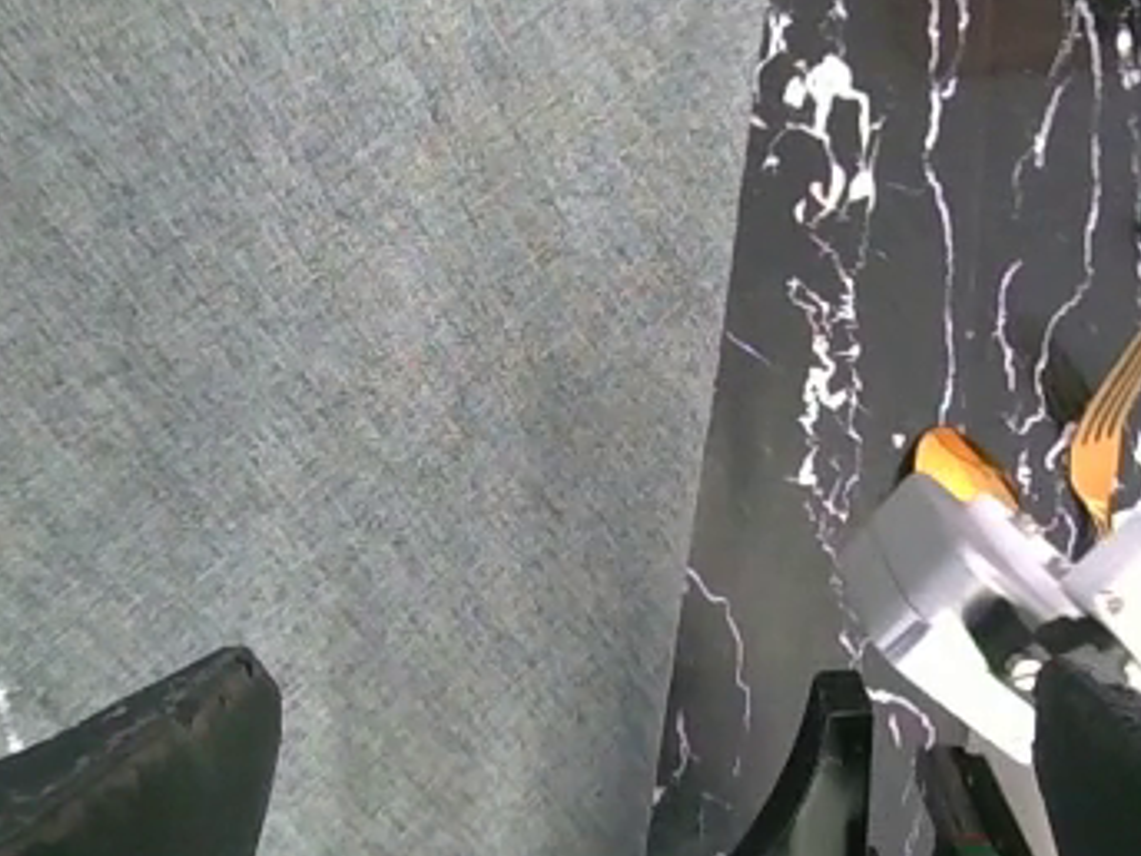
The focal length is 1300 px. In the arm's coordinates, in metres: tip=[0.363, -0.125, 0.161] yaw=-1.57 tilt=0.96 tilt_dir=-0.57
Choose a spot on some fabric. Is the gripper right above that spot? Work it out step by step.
Fabric: at (184, 134)
Going straight down, the gripper lands at: (230, 541)
Error right in the image ≈ -0.008 m
Error up in the image ≈ 0.080 m
Image right, in the arm's axes = (cos(yaw), sin(yaw)) = (cos(-1.57), sin(-1.57)) = (0.001, -1.000)
Image up, in the arm's axes = (-sin(yaw), cos(yaw)) = (1.000, 0.001)
Move = error right × image right + error up × image up = -0.008 × (0.001, -1.000) + 0.080 × (1.000, 0.001) = (0.080, 0.008) m
Target = tip + move = (0.363, -0.125) + (0.080, 0.008) = (0.443, -0.117) m
Distance to move = √(0.080² + 0.008²) = 0.080 m
Lined up (within 0.02 m)? 0.080 ≥ 0.02, so no
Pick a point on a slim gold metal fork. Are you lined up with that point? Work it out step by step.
Slim gold metal fork: at (1106, 426)
Going straight down, the gripper lands at: (230, 541)
Error right in the image ≈ 0.296 m
Error up in the image ≈ 0.019 m
Image right, in the arm's axes = (cos(yaw), sin(yaw)) = (cos(-1.57), sin(-1.57)) = (0.001, -1.000)
Image up, in the arm's axes = (-sin(yaw), cos(yaw)) = (1.000, 0.001)
Move = error right × image right + error up × image up = 0.296 × (0.001, -1.000) + 0.019 × (1.000, 0.001) = (0.019, -0.296) m
Target = tip + move = (0.363, -0.125) + (0.019, -0.296) = (0.382, -0.421) m
Distance to move = √(0.019² + (-0.296)²) = 0.297 m
Lined up (within 0.02 m)? 0.297 ≥ 0.02, so no
